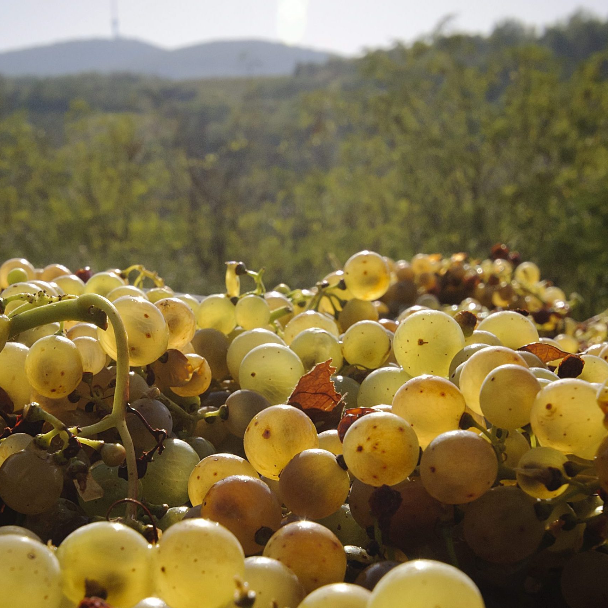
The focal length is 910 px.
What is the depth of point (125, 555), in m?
0.130
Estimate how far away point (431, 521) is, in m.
0.151
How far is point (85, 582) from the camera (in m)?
0.128
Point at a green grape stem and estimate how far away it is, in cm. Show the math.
Pixel: (119, 332)
Edge pixels: (66, 299), (132, 514)
Size in pixels = sqrt((132 - 66)^2 + (514 - 299)^2) = 225 px
Actual size: about 4.0 cm
Depth = focal length * actual size / size in pixels = 910 * 4.0 / 225 = 16.2 cm
